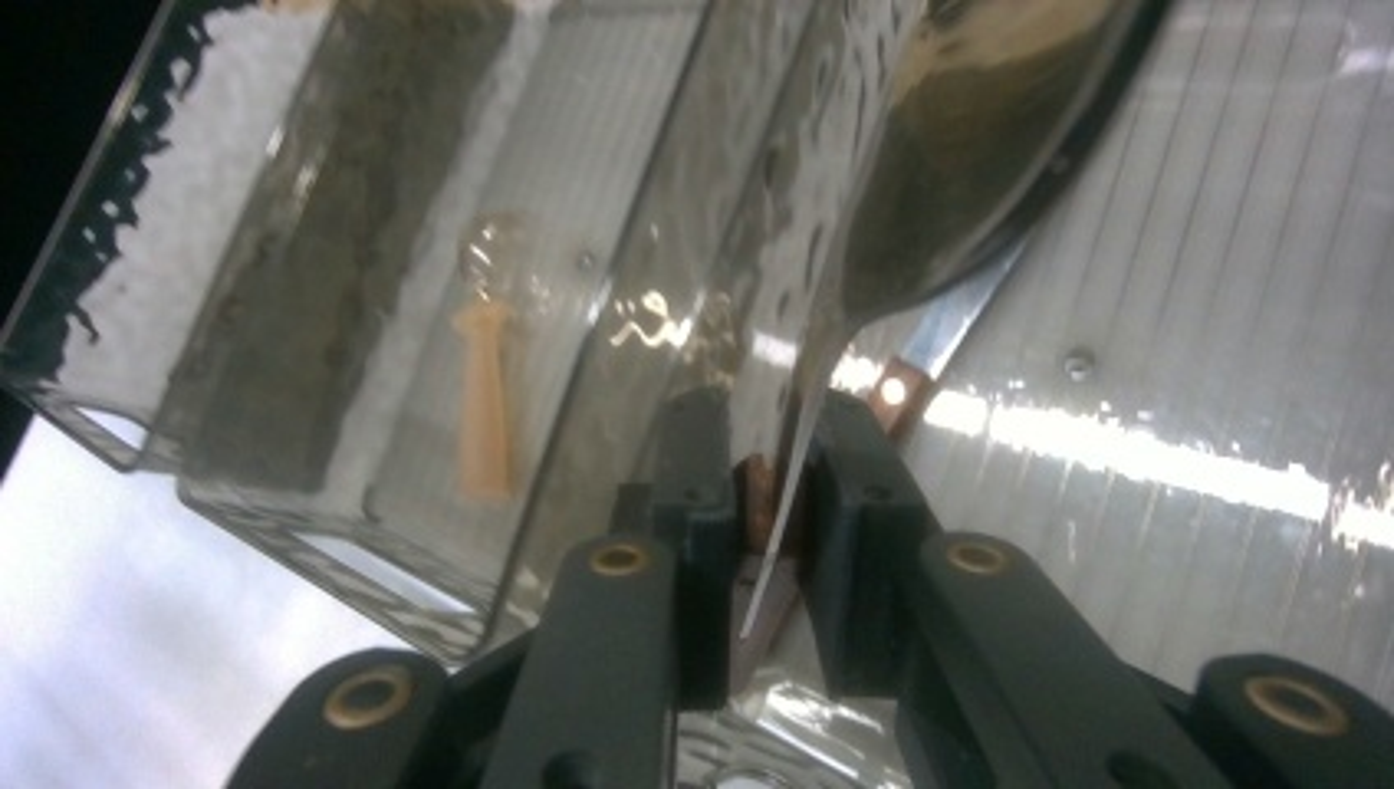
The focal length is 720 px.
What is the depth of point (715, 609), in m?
0.075
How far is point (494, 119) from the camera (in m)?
0.327
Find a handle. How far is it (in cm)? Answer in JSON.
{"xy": [484, 481], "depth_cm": 27.3}
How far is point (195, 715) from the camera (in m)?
0.324
